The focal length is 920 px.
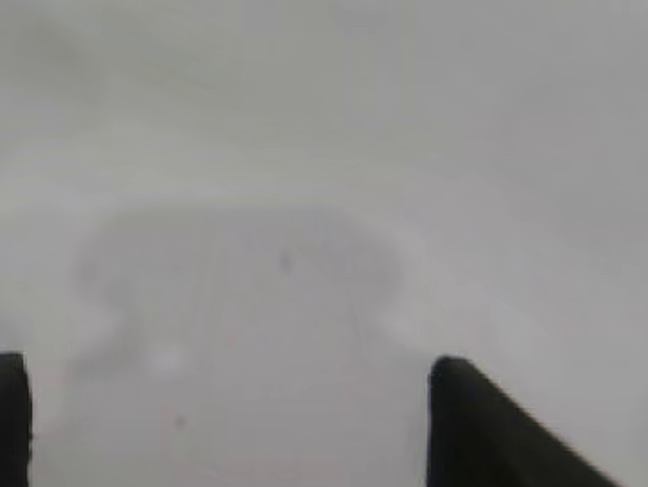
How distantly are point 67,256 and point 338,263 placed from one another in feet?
0.242

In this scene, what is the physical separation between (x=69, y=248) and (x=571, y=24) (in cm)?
15.6

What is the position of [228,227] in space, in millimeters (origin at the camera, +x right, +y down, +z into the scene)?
(-26, -4, 250)

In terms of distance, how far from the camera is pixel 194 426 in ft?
0.798

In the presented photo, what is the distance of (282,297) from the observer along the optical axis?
9.78 inches

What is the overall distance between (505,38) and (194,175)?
9.7 centimetres

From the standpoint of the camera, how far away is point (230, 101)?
257mm

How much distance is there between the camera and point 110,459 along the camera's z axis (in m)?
0.241

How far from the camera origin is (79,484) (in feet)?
0.788

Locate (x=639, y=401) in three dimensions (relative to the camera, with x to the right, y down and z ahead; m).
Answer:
(0.080, 0.040, 0.250)

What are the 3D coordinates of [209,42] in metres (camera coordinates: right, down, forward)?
(-0.033, -0.058, 0.261)

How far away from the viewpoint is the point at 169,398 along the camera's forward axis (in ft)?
0.800

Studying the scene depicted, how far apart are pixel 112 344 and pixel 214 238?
3.9 centimetres

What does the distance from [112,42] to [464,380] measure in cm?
17.8

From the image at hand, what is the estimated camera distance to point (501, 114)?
0.260 m

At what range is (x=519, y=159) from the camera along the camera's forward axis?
257 mm

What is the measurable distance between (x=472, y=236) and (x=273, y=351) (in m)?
0.062

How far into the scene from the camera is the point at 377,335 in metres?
0.248
